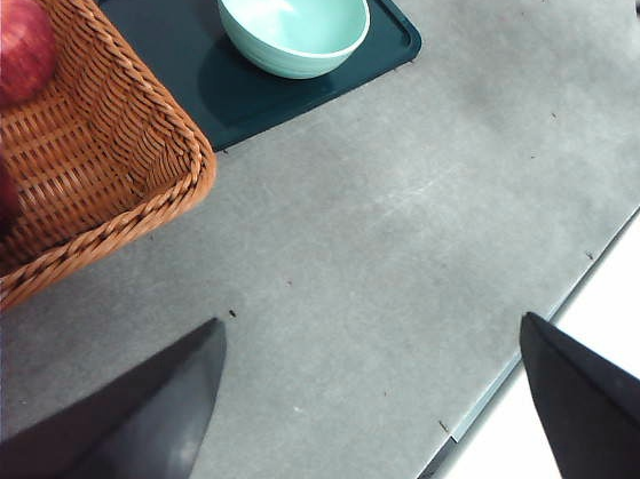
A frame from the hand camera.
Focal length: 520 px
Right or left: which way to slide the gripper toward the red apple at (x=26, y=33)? left
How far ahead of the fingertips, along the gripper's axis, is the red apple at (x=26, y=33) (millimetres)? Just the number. 200
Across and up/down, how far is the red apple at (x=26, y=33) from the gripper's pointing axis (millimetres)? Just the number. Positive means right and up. (-195, 59)
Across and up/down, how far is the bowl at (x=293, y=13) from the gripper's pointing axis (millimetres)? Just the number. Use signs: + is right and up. (-73, 69)
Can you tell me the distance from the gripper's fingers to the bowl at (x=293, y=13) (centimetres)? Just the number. 39.9
